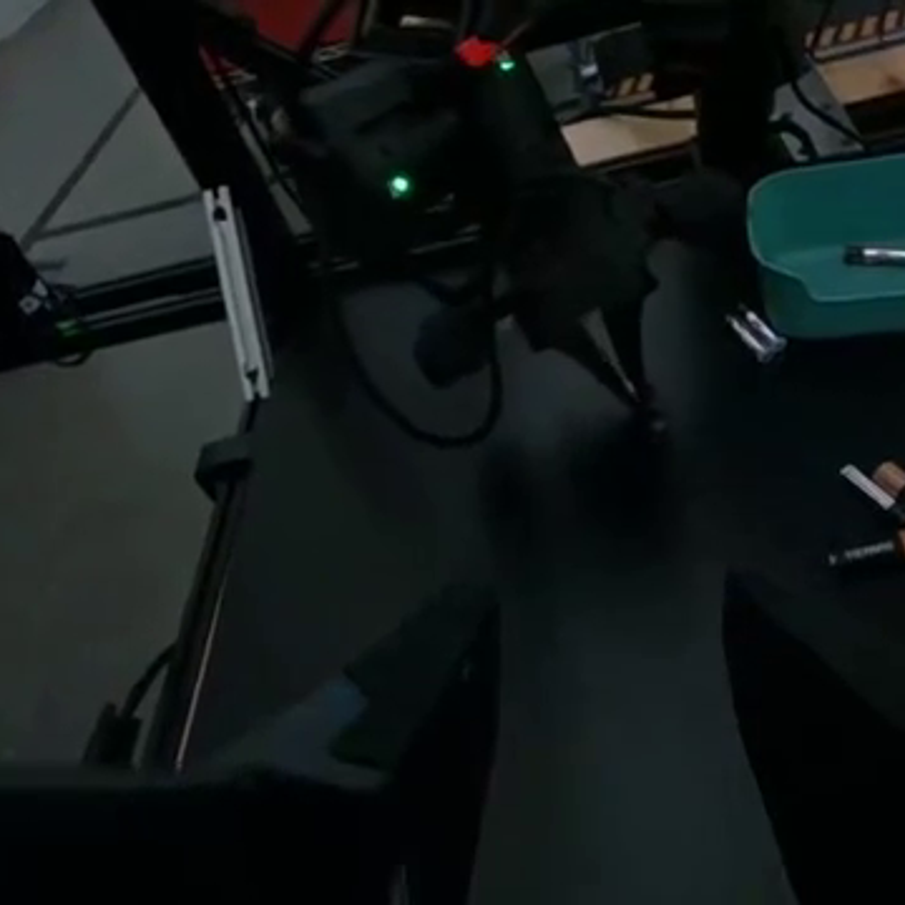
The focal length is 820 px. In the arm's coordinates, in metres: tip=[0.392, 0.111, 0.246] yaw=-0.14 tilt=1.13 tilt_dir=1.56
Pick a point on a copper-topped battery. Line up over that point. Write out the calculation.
Copper-topped battery: at (891, 476)
Going straight down, the gripper lands: below the picture
Gap right in the picture ≈ 0.107 m
Gap up in the picture ≈ 0.205 m
Picture right, in the arm's axes = (cos(yaw), sin(yaw)) = (cos(-0.14), sin(-0.14)) = (0.990, -0.140)
Picture up, in the arm's axes = (-sin(yaw), cos(yaw)) = (0.140, 0.990)
Move = gap right × picture right + gap up × picture up = 0.107 × (0.990, -0.140) + 0.205 × (0.140, 0.990) = (0.135, 0.188) m
Goal = tip + move = (0.392, 0.111) + (0.135, 0.188) = (0.527, 0.299) m
Length of the move = √(0.135² + 0.188²) = 0.231 m
Lined up already (within 0.02 m)? 0.231 ≥ 0.02, so no
